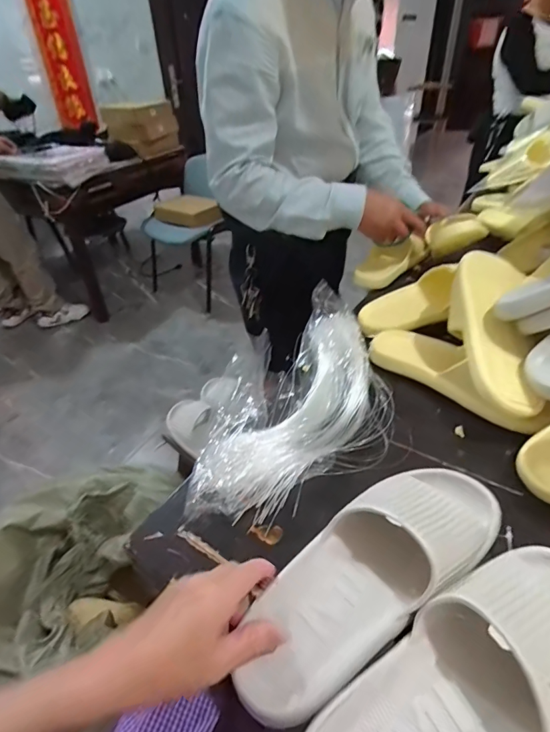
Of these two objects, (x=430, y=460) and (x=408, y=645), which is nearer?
(x=408, y=645)

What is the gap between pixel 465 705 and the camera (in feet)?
0.94

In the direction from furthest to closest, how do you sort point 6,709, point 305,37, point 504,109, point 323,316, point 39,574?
point 504,109
point 39,574
point 305,37
point 323,316
point 6,709

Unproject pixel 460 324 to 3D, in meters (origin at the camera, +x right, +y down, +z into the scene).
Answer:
(0.244, -0.055, 0.533)

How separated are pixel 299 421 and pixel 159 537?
209 millimetres

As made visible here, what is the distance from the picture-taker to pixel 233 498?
42.6 centimetres

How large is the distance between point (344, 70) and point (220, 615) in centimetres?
95.4

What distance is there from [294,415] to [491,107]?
7.866ft

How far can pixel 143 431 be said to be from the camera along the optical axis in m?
2.10

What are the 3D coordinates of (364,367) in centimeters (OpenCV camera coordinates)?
(12.2, 0.1, 55.6)

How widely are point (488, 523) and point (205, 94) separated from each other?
0.79 metres

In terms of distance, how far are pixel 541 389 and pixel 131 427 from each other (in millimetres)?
1928

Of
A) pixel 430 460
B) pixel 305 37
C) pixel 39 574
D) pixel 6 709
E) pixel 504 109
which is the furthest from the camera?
pixel 504 109

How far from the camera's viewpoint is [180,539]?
0.41 meters

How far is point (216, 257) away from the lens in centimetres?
266.3

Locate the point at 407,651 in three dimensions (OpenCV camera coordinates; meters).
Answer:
(0.101, 0.218, 0.309)

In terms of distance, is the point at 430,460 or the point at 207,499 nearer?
the point at 207,499

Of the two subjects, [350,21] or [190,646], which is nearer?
[190,646]

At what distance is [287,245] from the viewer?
92.5cm

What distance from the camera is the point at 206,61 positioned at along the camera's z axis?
0.70 m

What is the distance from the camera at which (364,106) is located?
92.6 centimetres

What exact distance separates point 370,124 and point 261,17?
40.7cm

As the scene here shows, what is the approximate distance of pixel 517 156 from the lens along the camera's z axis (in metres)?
1.05
